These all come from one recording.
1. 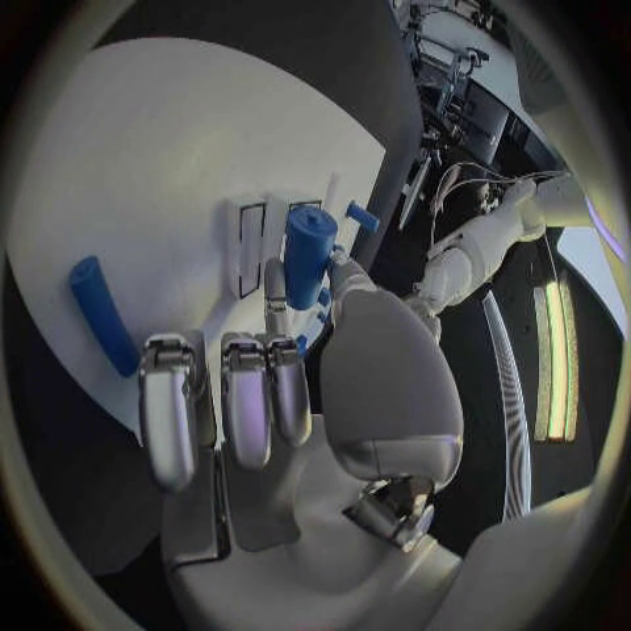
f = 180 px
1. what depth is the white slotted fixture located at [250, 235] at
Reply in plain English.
The camera is 10.4 centimeters from the white slotted fixture located at [250, 235].
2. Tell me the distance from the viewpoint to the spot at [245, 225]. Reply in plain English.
Estimated at 9.6 centimeters.
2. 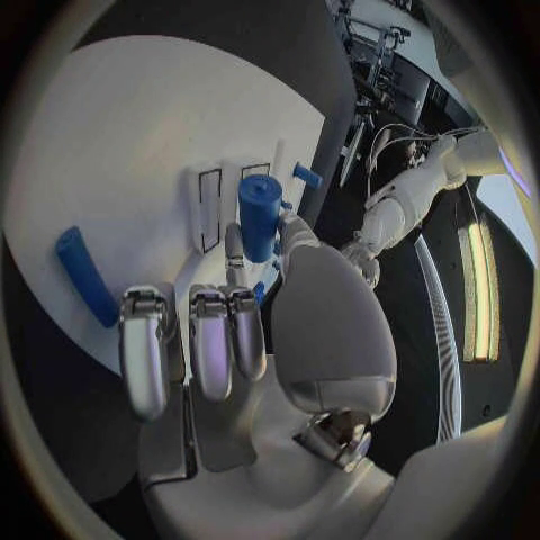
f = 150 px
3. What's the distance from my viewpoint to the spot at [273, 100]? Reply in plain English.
Maybe 11.4 centimeters.
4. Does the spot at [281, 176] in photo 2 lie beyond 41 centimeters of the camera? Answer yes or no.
No
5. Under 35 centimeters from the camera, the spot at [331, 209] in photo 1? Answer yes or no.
Yes
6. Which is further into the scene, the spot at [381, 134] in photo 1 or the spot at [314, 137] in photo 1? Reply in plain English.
The spot at [381, 134] in photo 1, I'd say.
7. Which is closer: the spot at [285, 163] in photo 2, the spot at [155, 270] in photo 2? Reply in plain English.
The spot at [155, 270] in photo 2 is nearer.
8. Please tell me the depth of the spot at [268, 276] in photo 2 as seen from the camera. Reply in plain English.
Maybe 39.1 centimeters.
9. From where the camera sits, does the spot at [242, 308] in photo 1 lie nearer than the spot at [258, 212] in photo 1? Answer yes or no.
No
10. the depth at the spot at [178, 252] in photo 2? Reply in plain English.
It's 11.2 centimeters away.
